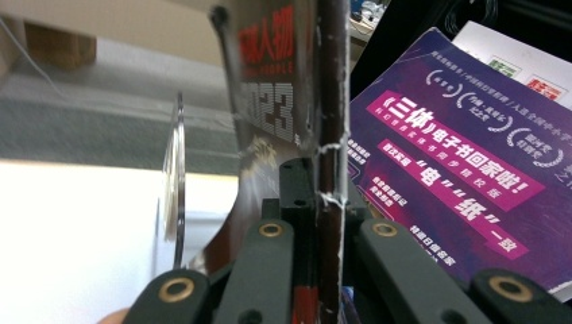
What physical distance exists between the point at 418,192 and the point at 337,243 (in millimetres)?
148

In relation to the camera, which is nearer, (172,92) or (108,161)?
(108,161)

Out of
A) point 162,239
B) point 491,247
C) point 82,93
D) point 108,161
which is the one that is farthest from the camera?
point 82,93

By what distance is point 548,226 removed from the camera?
15.3cm

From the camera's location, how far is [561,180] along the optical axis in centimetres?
15.6

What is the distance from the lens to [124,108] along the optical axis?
145.7cm

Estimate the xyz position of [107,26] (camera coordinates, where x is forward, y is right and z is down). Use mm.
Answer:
(1202, -738, -564)

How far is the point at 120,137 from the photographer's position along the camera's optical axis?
1.295 metres

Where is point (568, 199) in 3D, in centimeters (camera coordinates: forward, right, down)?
(15.2, 14.8, 1.9)

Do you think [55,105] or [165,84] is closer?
[55,105]

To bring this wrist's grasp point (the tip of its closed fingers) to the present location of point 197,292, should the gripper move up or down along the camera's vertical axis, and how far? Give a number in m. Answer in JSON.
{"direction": "down", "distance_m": 0.018}

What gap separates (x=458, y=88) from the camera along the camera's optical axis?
0.212 m

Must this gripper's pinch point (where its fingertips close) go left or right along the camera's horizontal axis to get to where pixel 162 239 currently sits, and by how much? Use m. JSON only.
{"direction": "left", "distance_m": 0.126}

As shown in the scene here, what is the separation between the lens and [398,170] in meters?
0.215

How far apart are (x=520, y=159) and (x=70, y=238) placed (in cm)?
33.8

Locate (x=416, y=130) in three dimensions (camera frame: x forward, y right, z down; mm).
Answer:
(220, 98, -24)

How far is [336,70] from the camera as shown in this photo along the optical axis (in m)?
0.065

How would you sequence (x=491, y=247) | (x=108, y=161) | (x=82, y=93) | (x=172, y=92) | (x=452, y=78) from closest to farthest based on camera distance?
1. (x=491, y=247)
2. (x=452, y=78)
3. (x=108, y=161)
4. (x=82, y=93)
5. (x=172, y=92)

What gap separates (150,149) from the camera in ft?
4.309

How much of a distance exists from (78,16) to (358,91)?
1233 millimetres

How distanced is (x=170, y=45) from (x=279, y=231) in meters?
1.464

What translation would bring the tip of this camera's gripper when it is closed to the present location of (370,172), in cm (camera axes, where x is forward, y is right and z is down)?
(11.6, 5.7, 0.0)

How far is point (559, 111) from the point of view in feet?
0.555

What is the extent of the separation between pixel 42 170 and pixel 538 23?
1.345m

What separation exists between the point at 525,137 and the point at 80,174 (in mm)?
378

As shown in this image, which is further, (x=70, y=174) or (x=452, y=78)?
(x=70, y=174)

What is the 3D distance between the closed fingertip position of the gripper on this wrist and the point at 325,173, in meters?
0.042
